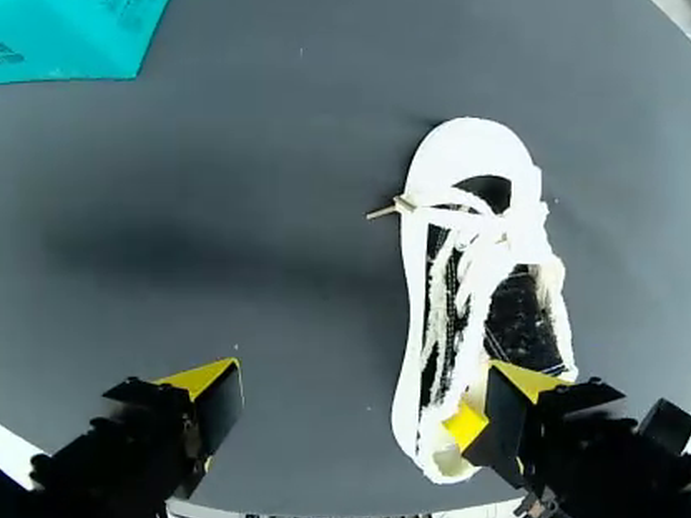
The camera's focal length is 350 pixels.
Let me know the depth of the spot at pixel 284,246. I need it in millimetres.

234 mm from the camera.

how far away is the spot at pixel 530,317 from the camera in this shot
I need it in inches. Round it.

6 in.

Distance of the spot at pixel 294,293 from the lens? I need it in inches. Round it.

Depth: 9 in.

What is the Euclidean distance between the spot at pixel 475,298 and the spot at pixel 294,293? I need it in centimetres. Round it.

Best guess: 12 cm.

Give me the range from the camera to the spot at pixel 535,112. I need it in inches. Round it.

Roughly 10 in.

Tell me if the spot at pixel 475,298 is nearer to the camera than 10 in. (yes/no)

Yes.

